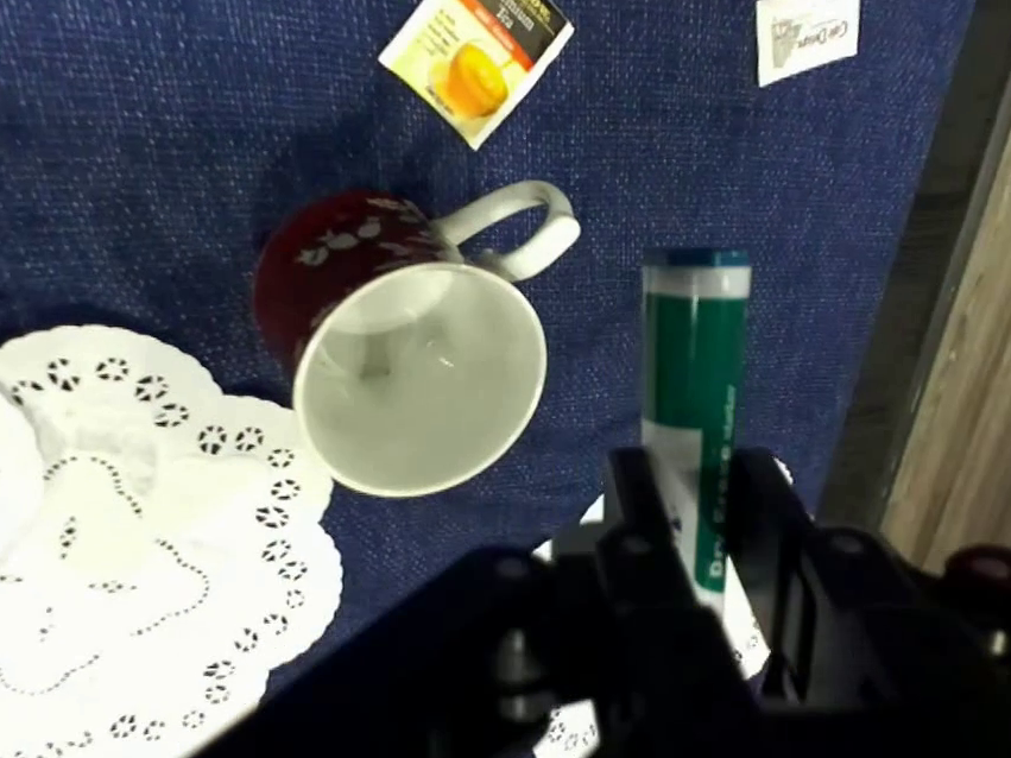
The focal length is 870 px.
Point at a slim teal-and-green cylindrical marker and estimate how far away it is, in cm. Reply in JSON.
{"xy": [697, 279], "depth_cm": 14.7}
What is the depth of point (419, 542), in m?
0.479
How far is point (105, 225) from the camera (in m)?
0.330
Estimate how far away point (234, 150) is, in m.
0.336
